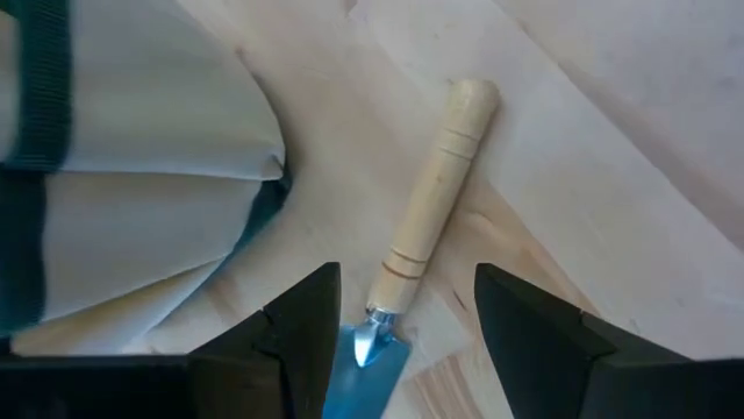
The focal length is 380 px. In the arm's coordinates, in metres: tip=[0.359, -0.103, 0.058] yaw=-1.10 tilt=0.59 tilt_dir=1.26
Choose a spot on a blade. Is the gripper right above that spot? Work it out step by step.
Blade: pixel (370, 354)
Where the gripper would land: (449, 266)
Offset right in the picture: about -0.032 m
Offset up in the picture: about -0.036 m
Picture right, in the arm's axes = (cos(yaw), sin(yaw)) = (cos(-1.10), sin(-1.10)) = (0.454, -0.891)
Picture up, in the arm's axes = (-sin(yaw), cos(yaw)) = (0.891, 0.454)
Move = offset right * picture right + offset up * picture up = -0.032 * (0.454, -0.891) + (-0.036) * (0.891, 0.454) = (-0.047, 0.012) m
New position = tip + move = (0.359, -0.103) + (-0.047, 0.012) = (0.312, -0.091) m
Length of the move = sqrt((-0.047)^2 + 0.012^2) = 0.049 m
Lined up (within 0.02 m)? 0.049 >= 0.02, so no
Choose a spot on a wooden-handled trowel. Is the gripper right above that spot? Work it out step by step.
Wooden-handled trowel: pixel (433, 198)
Where the gripper would land: (449, 266)
Offset right in the picture: about -0.002 m
Offset up in the picture: about 0.026 m
Picture right, in the arm's axes = (cos(yaw), sin(yaw)) = (cos(-1.10), sin(-1.10)) = (0.454, -0.891)
Picture up, in the arm's axes = (-sin(yaw), cos(yaw)) = (0.891, 0.454)
Move = offset right * picture right + offset up * picture up = -0.002 * (0.454, -0.891) + 0.026 * (0.891, 0.454) = (0.022, 0.014) m
New position = tip + move = (0.359, -0.103) + (0.022, 0.014) = (0.381, -0.089) m
Length of the move = sqrt(0.022^2 + 0.014^2) = 0.026 m
Lined up (within 0.02 m)? 0.026 >= 0.02, so no
